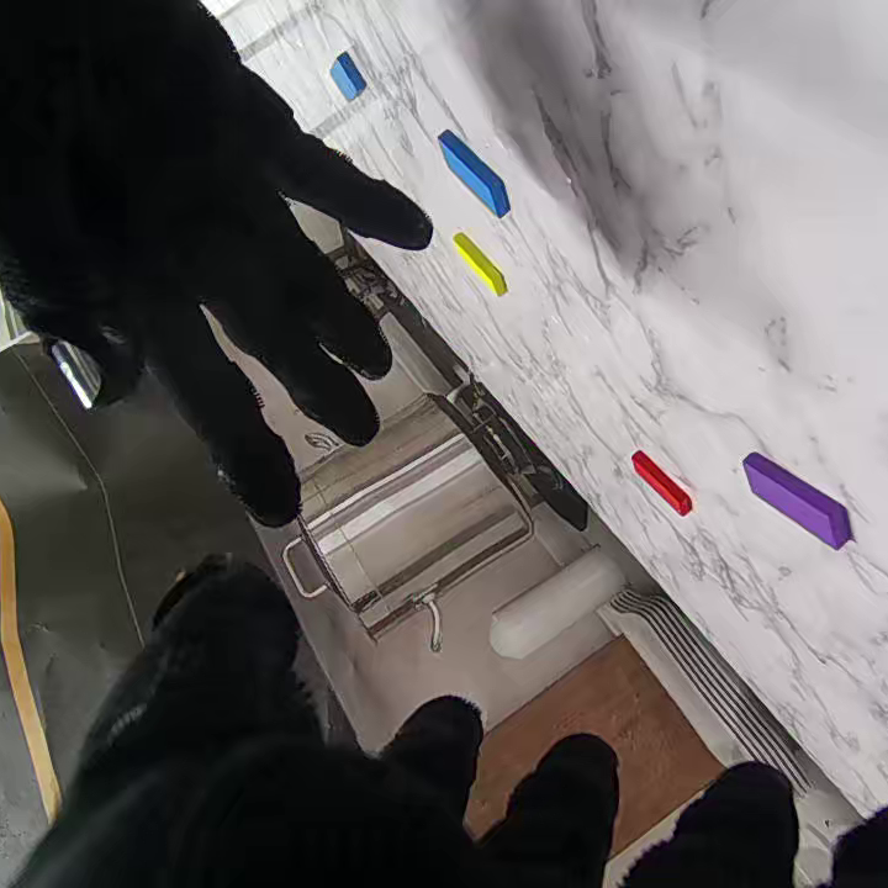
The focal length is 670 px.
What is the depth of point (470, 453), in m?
0.870
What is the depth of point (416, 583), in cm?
79.4
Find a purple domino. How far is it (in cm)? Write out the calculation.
Pixel: (782, 489)
Edges: (744, 462), (850, 535)
Apparent size = sqrt((850 - 744)^2 + (535 - 462)^2) = 129 px
True size: about 4.5 cm
Distance = focal length * true size / apparent size = 670 * 4.5 / 129 = 23.4 cm
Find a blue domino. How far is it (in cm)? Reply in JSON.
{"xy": [469, 168], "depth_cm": 30.9}
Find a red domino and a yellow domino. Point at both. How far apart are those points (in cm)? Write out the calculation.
Red domino: pixel (677, 497), depth: about 38.7 cm
Yellow domino: pixel (469, 250), depth: about 42.1 cm
Gap across the image: about 19.5 cm
Depth gap = 42.1 - 38.7 = 3.4 cm
Straight-line distance = sqrt(gap across the image^2 + depth gap^2) = sqrt(19.5^2 + 3.4^2) = 19.8 cm
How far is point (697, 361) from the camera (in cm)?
25.0
